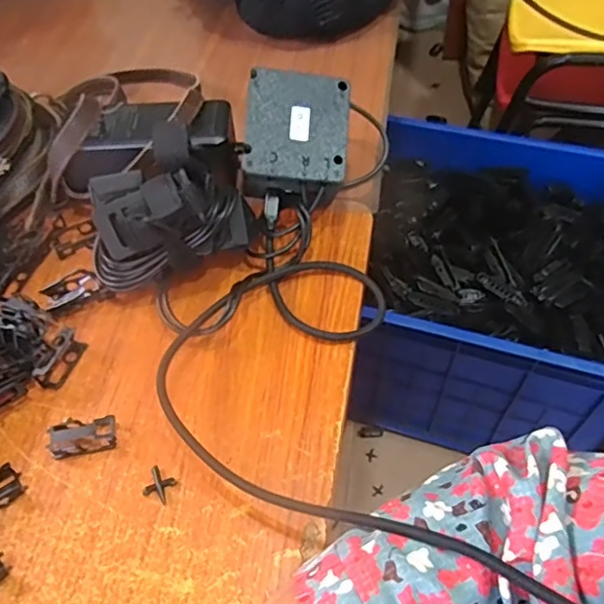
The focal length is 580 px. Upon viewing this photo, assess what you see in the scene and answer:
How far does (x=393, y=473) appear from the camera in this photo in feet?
3.088

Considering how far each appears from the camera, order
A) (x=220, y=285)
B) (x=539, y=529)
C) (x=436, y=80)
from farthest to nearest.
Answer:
(x=436, y=80) > (x=220, y=285) > (x=539, y=529)

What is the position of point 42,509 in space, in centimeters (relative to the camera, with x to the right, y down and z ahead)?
(-15.0, 11.9, 31.9)

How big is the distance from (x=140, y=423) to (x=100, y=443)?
26mm

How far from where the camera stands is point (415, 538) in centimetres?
24.8

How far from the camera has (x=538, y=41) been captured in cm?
94.9

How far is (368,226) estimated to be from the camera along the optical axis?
44.5 centimetres

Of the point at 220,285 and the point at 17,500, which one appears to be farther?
the point at 220,285

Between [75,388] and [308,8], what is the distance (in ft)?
1.422

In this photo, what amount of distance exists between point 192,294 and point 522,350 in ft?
1.544

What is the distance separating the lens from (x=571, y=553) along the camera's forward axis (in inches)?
8.87

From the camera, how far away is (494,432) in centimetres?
90.5

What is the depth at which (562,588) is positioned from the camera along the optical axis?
21.3 cm

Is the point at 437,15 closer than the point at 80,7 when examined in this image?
No

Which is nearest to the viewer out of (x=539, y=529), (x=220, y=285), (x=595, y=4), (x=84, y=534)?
(x=539, y=529)

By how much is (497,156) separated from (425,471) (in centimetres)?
52.9

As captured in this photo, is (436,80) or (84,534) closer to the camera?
(84,534)

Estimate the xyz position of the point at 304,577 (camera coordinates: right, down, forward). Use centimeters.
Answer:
(0.1, 12.5, 25.3)

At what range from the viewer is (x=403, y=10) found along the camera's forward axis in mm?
1809

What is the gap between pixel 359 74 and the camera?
1.876 ft

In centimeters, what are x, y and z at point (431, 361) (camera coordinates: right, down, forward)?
(17.9, 8.5, 81.2)

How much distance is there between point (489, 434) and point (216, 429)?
2.222 feet

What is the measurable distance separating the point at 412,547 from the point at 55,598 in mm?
190
